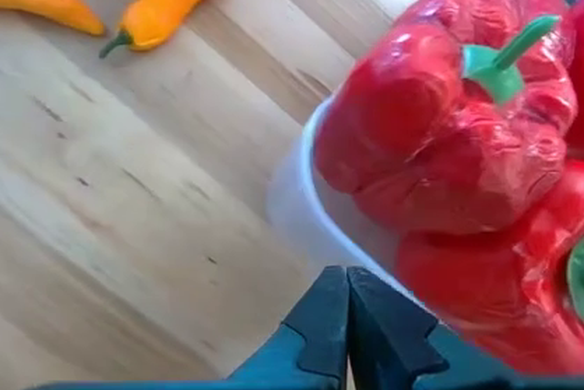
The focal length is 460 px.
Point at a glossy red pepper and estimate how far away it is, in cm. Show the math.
Pixel: (439, 146)
Endpoints: (386, 35), (551, 185)
Size in the image = sqrt((551 - 386)^2 + (185 - 35)^2) = 223 px
True size: about 6.4 cm
Distance from the camera = focal length * true size / size in the image = 460 * 6.4 / 223 = 13.2 cm
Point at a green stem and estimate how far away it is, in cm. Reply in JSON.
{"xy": [539, 30], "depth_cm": 12.3}
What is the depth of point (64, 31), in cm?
17.6
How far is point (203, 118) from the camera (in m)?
0.189
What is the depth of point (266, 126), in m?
0.198
